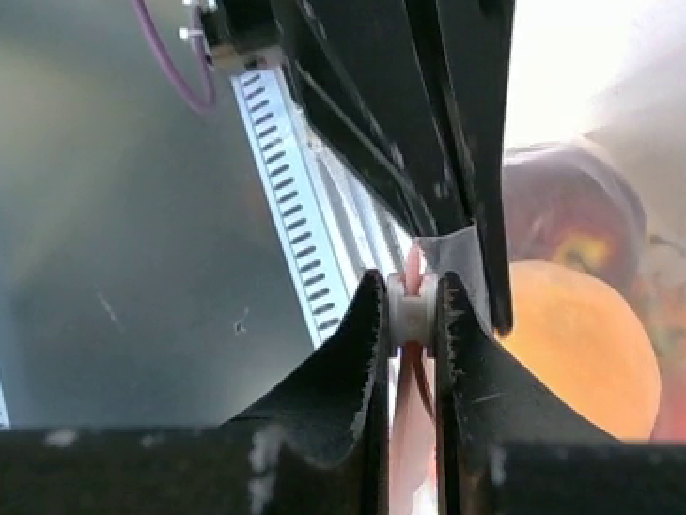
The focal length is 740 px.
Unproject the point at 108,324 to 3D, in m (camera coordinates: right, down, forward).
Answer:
(-0.205, 0.054, 0.658)

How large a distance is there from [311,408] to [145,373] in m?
0.572

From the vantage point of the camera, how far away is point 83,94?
0.696 meters

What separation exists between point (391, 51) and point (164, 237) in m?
0.510

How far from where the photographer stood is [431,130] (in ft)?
0.521

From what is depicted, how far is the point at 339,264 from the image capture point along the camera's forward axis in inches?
21.24

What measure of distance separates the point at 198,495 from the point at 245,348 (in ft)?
1.794

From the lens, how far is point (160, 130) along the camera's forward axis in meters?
0.641

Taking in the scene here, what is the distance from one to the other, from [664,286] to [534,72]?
6.41 inches

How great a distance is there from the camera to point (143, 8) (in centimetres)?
65.0

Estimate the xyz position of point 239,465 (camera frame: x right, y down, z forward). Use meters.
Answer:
(-0.005, 0.010, 0.039)

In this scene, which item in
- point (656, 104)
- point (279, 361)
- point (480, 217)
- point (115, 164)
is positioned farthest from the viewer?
point (115, 164)

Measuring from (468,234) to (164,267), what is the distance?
490 mm

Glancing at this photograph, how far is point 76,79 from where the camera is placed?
70.2 cm

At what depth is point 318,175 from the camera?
551 mm

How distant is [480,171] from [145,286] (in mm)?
512

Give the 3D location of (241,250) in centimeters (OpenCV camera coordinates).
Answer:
(-8.0, -1.0, 58.7)

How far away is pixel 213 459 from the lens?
0.039 m

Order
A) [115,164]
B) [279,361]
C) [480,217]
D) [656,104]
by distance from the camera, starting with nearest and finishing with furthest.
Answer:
[480,217] → [656,104] → [279,361] → [115,164]

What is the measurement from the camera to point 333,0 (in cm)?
13.6

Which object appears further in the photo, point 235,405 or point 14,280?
point 14,280

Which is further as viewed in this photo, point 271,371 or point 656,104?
point 271,371
